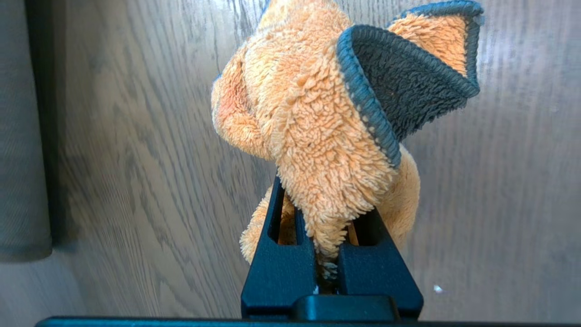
(1) How far does point (512, 131) lie from the point of view of this shot?
Solution: The camera is 10.6 in from point (512, 131).
(2) Which has more distance from the camera: point (484, 106) or point (179, 272)?
Solution: I think point (179, 272).
(3) Work out how far point (179, 272) is from point (512, 131).
Solution: Roughly 17.9 in in a straight line.
(4) Compute the depth of point (182, 164) in camera coordinates.
Solution: About 15.0 in.
(5) How far back from the lens is point (530, 56)?
Solution: That's 9.8 in.
